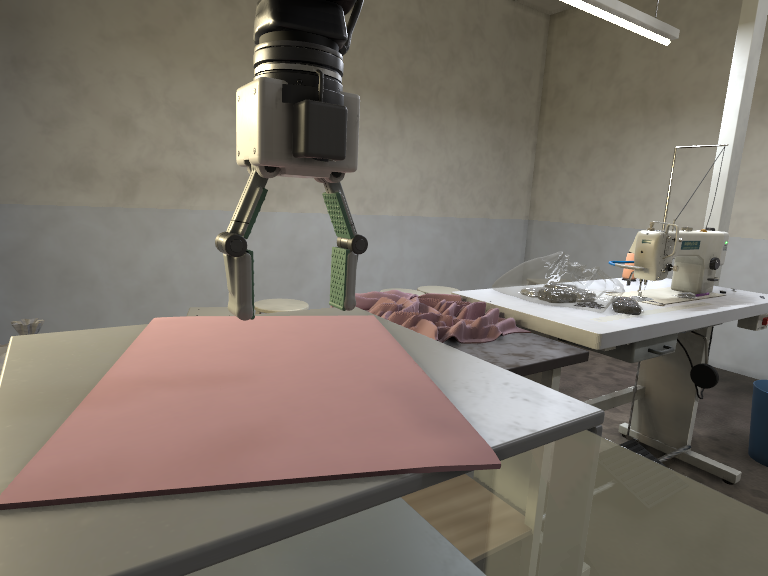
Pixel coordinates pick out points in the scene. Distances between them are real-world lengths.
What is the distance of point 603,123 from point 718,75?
837 mm

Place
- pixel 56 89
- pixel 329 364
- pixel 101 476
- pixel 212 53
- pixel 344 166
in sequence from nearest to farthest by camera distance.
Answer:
pixel 101 476 → pixel 344 166 → pixel 329 364 → pixel 56 89 → pixel 212 53

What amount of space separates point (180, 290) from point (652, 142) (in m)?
3.506

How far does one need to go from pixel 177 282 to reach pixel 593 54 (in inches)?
144.57

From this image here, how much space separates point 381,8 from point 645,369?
2.883 metres

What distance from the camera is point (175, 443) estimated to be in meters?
0.288

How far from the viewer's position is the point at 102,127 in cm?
262.9

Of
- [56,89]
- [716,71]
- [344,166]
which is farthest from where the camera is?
[716,71]

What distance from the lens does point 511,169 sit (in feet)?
14.437

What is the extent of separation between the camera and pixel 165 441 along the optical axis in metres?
0.290

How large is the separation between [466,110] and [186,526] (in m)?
4.151

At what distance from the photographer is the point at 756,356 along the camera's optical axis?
3.175 meters

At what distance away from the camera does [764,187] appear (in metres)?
3.091

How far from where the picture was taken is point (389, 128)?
3.619m

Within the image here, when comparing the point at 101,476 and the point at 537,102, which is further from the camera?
the point at 537,102

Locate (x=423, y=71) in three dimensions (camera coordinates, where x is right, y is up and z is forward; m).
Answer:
(0.299, 1.641, 3.694)

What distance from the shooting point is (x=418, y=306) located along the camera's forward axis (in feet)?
4.521

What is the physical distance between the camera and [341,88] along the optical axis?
0.349m

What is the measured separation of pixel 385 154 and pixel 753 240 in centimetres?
252.5

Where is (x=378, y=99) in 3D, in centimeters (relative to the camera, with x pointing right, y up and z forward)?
(-4.0, 136.3, 352.4)

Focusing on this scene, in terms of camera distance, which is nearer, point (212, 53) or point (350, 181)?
point (212, 53)

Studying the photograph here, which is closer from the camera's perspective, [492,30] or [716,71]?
[716,71]

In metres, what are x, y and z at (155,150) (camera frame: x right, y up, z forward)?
(-1.308, 0.787, 2.789)
